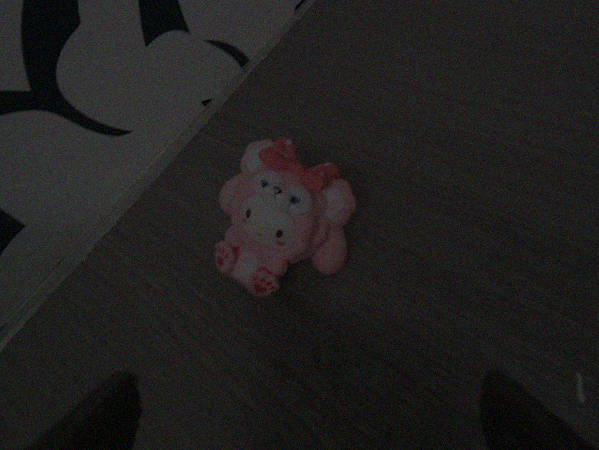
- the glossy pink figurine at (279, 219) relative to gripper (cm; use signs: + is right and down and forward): [-0.9, -1.0, 7.0]
